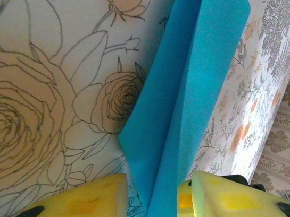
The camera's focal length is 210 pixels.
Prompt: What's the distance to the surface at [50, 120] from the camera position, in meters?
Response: 0.063

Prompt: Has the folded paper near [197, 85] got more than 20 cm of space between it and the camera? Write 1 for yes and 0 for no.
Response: 0

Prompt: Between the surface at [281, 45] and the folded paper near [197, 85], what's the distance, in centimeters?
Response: 26.7

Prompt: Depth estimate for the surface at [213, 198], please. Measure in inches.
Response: 2.6

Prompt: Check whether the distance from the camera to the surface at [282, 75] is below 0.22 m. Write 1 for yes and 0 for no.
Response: 0

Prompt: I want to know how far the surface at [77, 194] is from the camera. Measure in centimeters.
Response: 7.4

